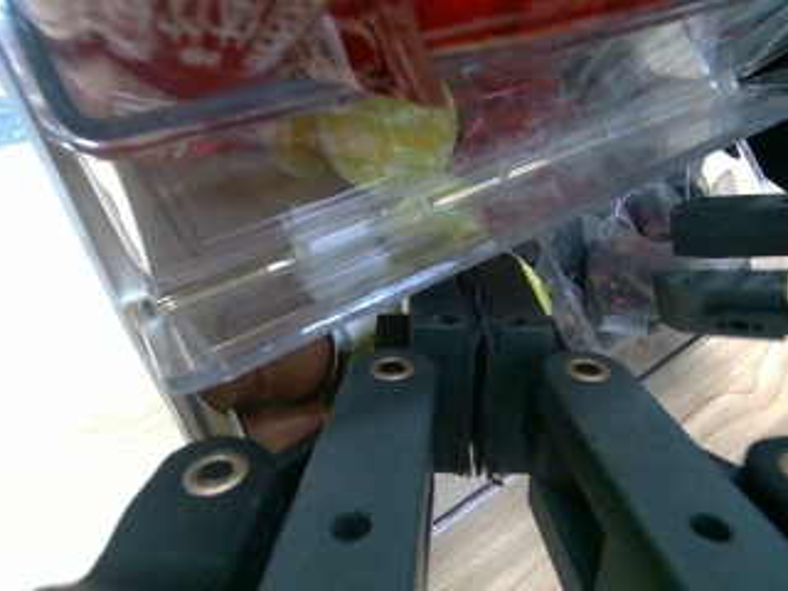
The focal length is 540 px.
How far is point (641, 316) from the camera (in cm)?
22.3
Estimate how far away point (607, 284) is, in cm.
22.6
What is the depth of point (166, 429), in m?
0.24
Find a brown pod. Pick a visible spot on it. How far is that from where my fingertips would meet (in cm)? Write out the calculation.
Where the fingertips would meet: at (471, 305), depth ~ 11.2 cm
Brown pod: at (286, 380), depth ~ 17.3 cm
Ahead = object depth - fingertip depth = 17.3 - 11.2 = 6.1 cm
Right of the fingertips ~ -5.4 cm
Down from the fingertips ~ 2.5 cm
Total distance = sqrt(ahead**2 + right**2 + down**2) = sqrt(6.1**2 + (-5.4)**2 + 2.5**2) = 8.5 cm
